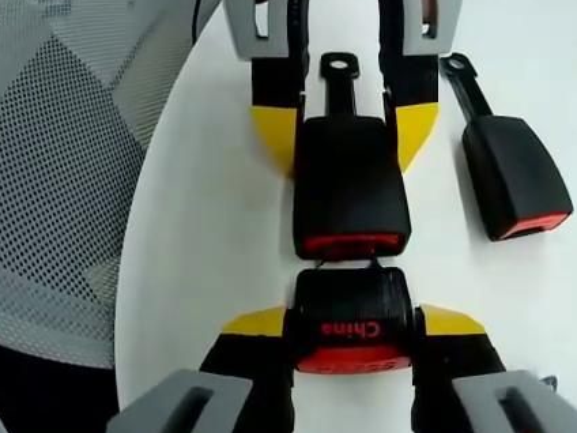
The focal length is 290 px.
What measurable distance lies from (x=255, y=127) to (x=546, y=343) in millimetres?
223

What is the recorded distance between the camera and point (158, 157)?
17.8 centimetres

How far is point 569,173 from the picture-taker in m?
0.137

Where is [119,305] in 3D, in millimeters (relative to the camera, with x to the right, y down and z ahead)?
(-101, 53, 142)

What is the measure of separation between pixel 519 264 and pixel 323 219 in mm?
117

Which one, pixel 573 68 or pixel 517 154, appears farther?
pixel 573 68

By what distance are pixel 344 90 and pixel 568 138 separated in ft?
0.644

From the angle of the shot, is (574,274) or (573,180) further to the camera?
(573,180)

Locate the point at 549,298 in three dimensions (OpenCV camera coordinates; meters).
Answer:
(0.146, 0.054, 0.111)

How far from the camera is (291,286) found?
0.137m

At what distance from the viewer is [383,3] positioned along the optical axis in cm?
9.2

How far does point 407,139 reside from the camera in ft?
0.418

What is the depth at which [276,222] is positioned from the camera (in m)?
0.151

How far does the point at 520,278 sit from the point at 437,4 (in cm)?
14.7

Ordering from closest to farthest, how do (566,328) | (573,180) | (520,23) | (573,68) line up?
(566,328), (573,180), (573,68), (520,23)

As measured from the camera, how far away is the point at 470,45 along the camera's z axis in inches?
7.57

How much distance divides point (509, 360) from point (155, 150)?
249 mm

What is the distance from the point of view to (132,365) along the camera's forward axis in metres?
0.128

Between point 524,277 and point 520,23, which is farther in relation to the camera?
point 520,23

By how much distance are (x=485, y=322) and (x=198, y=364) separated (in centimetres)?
14.6

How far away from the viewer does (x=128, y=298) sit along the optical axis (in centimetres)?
14.3

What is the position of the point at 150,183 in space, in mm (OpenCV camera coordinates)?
(-90, -19, 171)

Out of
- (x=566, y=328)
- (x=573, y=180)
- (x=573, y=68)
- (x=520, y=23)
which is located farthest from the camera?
(x=520, y=23)
